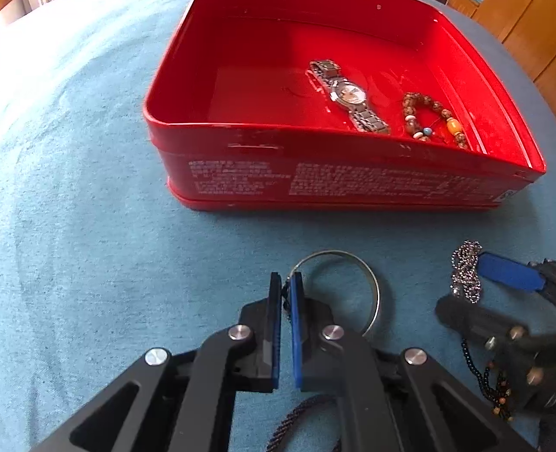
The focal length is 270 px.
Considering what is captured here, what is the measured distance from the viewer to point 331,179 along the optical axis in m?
0.115

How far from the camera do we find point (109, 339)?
0.359 feet

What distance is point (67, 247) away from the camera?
121 mm

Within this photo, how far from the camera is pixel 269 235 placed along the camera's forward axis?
142 mm

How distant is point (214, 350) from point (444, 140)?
226mm

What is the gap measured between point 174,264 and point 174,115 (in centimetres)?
7.6

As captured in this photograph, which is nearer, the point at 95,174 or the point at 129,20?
the point at 95,174

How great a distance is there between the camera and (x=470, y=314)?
0.101m

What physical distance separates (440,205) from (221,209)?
13.6cm

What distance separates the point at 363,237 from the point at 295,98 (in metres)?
0.111

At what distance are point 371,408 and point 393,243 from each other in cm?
11.6

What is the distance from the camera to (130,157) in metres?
0.146

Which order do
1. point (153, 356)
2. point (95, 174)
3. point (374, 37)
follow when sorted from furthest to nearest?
point (374, 37) → point (95, 174) → point (153, 356)

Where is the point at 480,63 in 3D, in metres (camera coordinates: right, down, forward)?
(0.190, -0.151, 0.159)

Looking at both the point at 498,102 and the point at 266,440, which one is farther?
the point at 498,102

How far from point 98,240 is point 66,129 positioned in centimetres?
10.3

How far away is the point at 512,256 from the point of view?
162 mm

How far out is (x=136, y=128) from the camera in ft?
0.503

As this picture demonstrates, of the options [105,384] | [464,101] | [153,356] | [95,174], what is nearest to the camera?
[153,356]

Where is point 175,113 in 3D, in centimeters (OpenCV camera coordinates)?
(-5.3, -5.7, 12.0)

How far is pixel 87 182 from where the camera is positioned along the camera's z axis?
135mm

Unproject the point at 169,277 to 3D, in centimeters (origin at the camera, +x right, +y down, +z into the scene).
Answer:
(-5.5, 2.6, 12.7)
